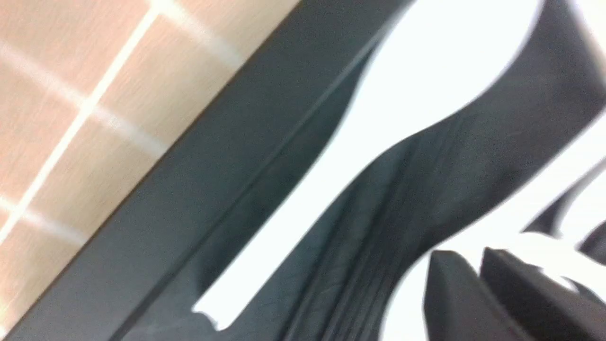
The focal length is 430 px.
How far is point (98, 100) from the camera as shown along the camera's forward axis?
0.466ft

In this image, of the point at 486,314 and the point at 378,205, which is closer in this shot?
the point at 486,314

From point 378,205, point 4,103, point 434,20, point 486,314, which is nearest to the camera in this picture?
point 486,314

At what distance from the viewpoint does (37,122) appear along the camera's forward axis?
0.452 ft

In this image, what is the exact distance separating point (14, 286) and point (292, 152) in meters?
0.108

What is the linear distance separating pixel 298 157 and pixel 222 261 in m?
0.050

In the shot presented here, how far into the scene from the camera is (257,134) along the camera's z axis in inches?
5.33

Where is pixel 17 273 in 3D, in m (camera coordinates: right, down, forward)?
(-0.100, 0.034, 0.148)

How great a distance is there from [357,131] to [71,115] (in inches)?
3.88

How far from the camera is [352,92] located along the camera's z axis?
0.508 feet

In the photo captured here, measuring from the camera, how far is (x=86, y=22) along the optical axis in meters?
0.134

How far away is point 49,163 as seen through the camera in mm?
142

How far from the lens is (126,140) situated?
14.9cm

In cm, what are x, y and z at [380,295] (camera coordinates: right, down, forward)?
(3.5, 5.6, 20.1)

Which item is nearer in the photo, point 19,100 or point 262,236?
point 19,100

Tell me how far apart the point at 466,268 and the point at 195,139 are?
8.3 centimetres

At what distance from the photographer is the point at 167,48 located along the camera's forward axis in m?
0.144

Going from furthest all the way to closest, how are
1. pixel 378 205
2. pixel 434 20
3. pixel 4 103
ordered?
pixel 378 205 > pixel 434 20 > pixel 4 103

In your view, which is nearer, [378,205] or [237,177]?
[237,177]

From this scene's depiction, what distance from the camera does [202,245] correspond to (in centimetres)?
16.0

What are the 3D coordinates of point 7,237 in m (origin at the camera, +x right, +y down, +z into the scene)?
(-0.100, 0.021, 0.144)
